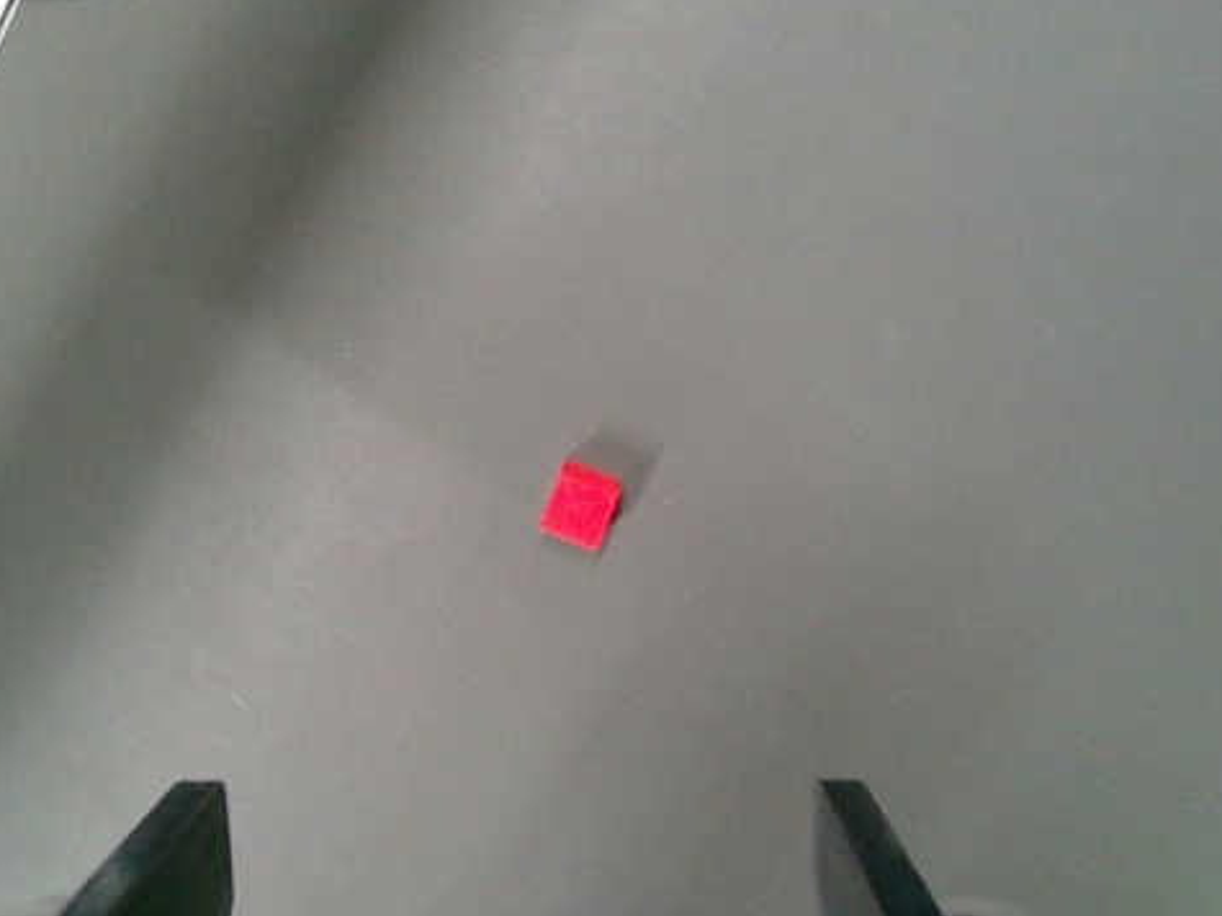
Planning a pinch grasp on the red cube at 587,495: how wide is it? 1.4 in.
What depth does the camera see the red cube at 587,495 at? 21.8 in.
